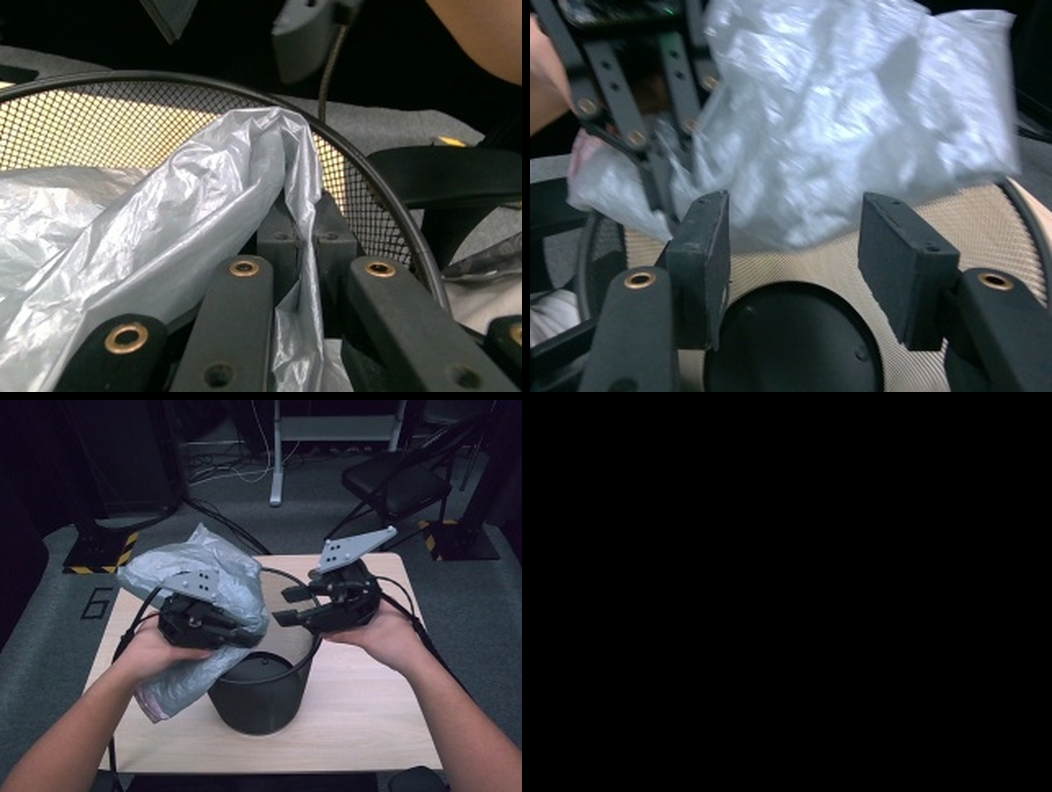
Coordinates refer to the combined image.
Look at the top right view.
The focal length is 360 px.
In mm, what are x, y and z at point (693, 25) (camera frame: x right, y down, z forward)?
(-45, -79, 161)

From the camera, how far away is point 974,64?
0.489ft

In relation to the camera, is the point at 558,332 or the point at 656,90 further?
the point at 558,332

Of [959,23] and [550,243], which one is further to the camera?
[550,243]

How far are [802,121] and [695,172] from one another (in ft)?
0.171

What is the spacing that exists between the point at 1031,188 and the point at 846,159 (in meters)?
1.635

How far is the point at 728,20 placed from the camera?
0.553 ft

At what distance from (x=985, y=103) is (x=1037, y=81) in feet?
5.781

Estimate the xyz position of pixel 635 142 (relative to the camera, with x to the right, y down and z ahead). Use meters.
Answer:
(-0.069, -0.023, 0.151)

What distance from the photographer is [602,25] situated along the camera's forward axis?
0.148 m

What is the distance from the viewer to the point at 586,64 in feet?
0.493

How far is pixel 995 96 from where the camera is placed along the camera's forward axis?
14.1cm

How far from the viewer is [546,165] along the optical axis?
4.890ft

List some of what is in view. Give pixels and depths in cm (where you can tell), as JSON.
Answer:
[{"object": "basket floor", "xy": [794, 343]}, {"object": "bag", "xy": [844, 123], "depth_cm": 13.3}]

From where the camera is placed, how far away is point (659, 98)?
187mm

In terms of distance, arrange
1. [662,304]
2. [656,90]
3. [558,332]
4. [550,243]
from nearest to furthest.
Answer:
[662,304] < [656,90] < [558,332] < [550,243]

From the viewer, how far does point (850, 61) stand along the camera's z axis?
0.151 m

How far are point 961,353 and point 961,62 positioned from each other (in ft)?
0.397
